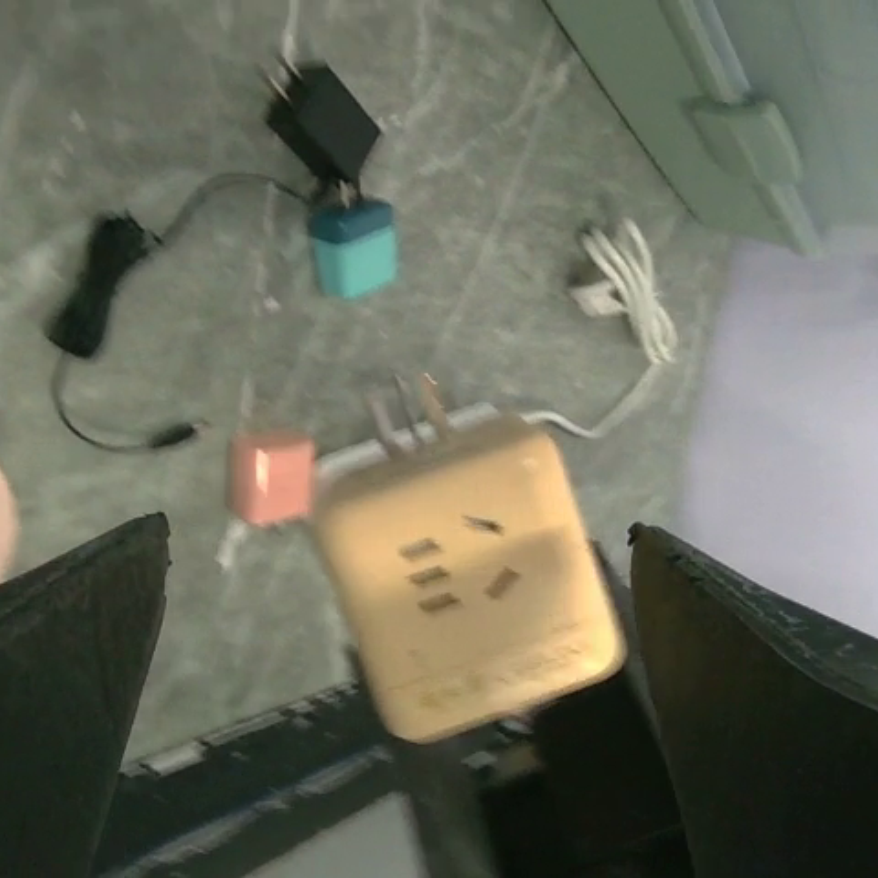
Given a 3 centimeters finger opening, is the tan plug adapter too wide? (Y/N)
Y.
Judging by depth from the camera, is the tan plug adapter closer or farther than the teal charger?
Closer.
The direction from the tan plug adapter to the teal charger in the image: down or up?
Up.
is the teal charger more than 3 centimeters across
(Y/N)
Y.
